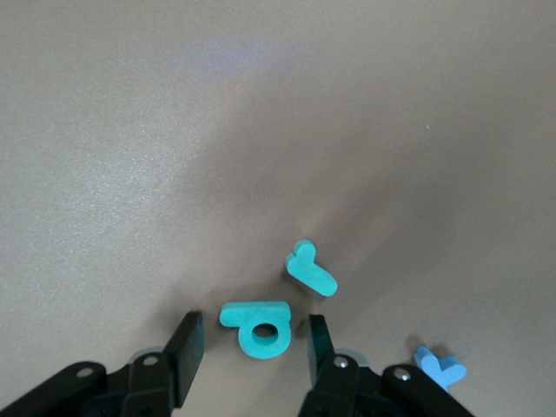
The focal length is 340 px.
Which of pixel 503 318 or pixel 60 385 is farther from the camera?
pixel 503 318

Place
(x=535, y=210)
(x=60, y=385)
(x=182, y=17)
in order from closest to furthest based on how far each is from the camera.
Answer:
1. (x=60, y=385)
2. (x=182, y=17)
3. (x=535, y=210)

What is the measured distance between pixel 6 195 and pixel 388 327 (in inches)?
7.19

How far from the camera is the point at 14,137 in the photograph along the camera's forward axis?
0.460ft

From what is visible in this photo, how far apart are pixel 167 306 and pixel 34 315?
0.059m

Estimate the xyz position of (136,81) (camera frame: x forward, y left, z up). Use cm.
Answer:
(14.2, 6.1, 5.5)

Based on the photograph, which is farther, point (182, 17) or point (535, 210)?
point (535, 210)

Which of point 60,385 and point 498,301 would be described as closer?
point 60,385

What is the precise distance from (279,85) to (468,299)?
0.449ft

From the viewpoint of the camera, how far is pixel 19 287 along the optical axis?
0.482 ft

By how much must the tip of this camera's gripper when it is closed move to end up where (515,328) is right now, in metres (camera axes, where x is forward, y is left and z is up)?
(0.004, -0.130, 0.000)

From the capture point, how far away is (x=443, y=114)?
0.503 ft

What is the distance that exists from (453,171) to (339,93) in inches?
2.57

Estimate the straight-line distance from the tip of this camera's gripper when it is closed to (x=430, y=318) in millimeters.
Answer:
85

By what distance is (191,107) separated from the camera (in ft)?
0.474

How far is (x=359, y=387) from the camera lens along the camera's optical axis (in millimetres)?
106

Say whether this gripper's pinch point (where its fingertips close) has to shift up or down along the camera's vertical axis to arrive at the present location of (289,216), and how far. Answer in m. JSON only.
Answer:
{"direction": "up", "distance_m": 0.057}

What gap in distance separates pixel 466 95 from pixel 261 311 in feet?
0.443

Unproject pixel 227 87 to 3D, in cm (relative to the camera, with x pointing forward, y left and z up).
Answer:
(14.5, 2.3, 5.3)

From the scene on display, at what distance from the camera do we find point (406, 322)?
0.535ft

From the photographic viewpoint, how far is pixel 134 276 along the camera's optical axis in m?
0.150

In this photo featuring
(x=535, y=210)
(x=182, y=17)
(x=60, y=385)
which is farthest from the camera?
(x=535, y=210)

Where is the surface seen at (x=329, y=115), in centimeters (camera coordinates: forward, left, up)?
(14.9, -2.2, 4.2)

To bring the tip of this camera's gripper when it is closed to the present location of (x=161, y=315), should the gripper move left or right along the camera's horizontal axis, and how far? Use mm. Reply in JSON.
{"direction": "left", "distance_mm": 44}

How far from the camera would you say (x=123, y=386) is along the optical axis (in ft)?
0.358

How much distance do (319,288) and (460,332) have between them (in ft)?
0.259

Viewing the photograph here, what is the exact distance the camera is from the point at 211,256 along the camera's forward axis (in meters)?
0.152
